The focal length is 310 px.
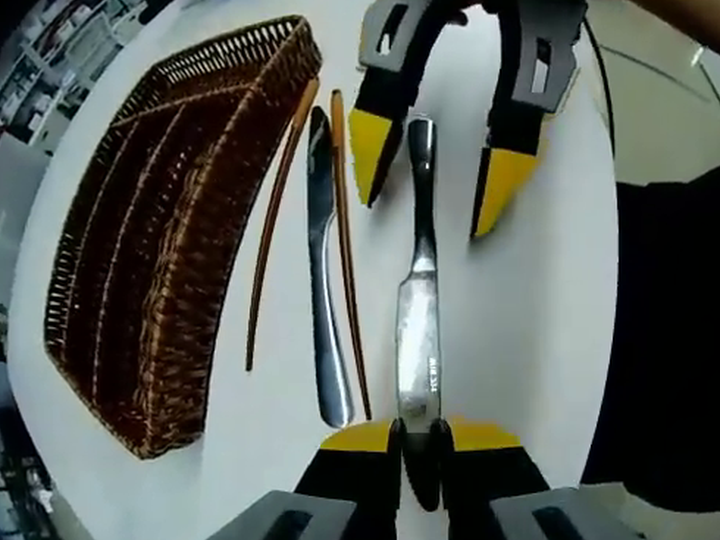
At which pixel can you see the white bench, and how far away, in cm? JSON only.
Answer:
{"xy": [541, 266], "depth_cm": 15.3}

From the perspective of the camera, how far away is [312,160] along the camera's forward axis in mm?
205

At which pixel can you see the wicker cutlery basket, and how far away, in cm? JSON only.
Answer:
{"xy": [159, 214], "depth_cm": 21.0}

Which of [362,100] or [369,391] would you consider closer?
[362,100]

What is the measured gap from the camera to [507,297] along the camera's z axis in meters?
0.153

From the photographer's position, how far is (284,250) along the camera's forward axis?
7.56 inches

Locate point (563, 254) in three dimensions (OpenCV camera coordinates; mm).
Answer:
(116, -11, 151)

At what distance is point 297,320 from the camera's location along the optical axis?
0.178m

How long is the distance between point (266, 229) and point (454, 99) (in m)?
0.162

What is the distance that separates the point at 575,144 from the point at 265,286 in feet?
0.755

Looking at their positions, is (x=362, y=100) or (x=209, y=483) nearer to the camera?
(x=362, y=100)

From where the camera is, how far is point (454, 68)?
0.206 metres

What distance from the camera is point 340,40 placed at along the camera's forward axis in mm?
248

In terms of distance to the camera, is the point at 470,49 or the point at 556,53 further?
the point at 470,49

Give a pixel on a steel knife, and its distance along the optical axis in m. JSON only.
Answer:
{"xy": [419, 313], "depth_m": 0.136}

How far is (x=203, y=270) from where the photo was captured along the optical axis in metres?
0.171

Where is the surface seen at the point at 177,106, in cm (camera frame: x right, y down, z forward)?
(-16.1, -13.9, 20.4)

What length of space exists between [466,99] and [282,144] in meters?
0.139

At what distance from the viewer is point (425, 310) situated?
137mm

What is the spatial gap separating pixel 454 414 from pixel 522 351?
50 millimetres
